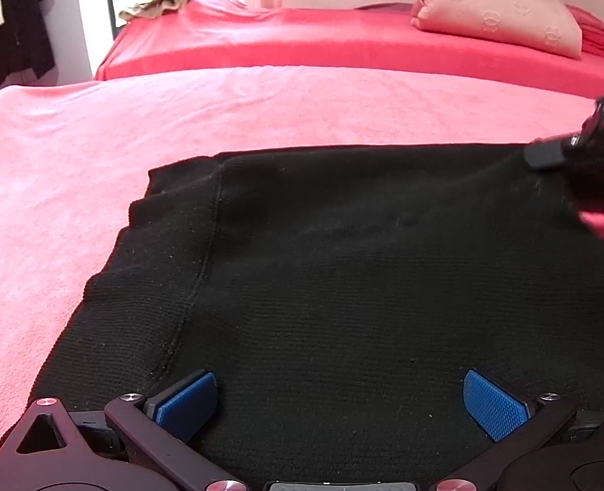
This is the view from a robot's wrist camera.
Along the viewing direction, how far away is the spot at pixel (178, 442)?
[a] 5.4 inches
[b] 3.1 inches
[b]

Which would the camera see as farther away: the spot at pixel (42, 154) or the spot at pixel (459, 171)?
[a] the spot at pixel (42, 154)
[b] the spot at pixel (459, 171)
[a]

Find the distance between the spot at pixel (90, 461) and the camera.
[a] 2.5 inches
[b] 4.5 inches
[a]

For this image, determine the depth of the spot at pixel (374, 454).
[a] 2.3 inches
[b] 1.2 inches
[c] 4.6 inches
[c]

